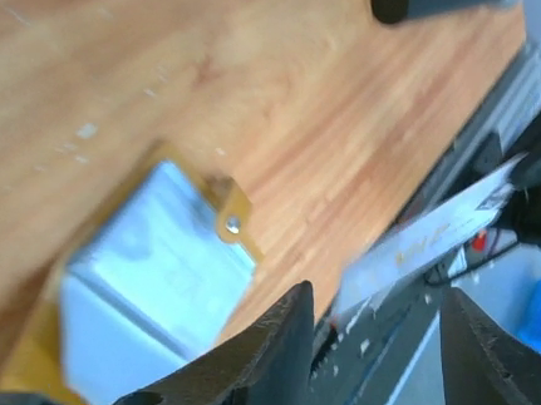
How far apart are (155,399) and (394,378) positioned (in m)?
0.478

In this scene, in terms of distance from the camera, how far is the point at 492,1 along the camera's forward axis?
50.3 centimetres

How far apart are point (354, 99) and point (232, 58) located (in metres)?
0.125

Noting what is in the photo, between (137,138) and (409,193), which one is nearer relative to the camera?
(137,138)

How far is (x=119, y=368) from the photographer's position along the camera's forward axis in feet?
0.899

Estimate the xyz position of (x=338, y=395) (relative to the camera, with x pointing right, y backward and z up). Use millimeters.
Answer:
(57, -445, -162)

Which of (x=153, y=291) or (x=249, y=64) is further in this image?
(x=249, y=64)

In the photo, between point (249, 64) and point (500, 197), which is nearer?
point (500, 197)

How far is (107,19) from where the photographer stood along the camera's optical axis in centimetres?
27.2

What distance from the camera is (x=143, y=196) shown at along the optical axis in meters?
0.282

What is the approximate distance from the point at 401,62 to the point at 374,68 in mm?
41

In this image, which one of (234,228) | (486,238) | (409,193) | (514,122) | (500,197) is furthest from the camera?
(514,122)

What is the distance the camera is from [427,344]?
21.90 inches

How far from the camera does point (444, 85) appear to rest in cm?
52.6

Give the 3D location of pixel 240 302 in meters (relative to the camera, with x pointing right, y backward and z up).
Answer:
(-0.018, -0.353, -0.064)

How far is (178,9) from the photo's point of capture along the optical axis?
298mm

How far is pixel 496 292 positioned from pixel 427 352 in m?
0.209

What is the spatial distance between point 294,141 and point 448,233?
19.6 centimetres

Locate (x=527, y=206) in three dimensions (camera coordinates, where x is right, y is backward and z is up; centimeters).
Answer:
(26.2, -51.8, -0.3)

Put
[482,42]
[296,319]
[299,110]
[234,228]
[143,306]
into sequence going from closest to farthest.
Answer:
[296,319], [143,306], [234,228], [299,110], [482,42]

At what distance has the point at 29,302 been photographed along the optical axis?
26.1 centimetres

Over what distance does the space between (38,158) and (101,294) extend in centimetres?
6.6

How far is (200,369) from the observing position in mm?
88
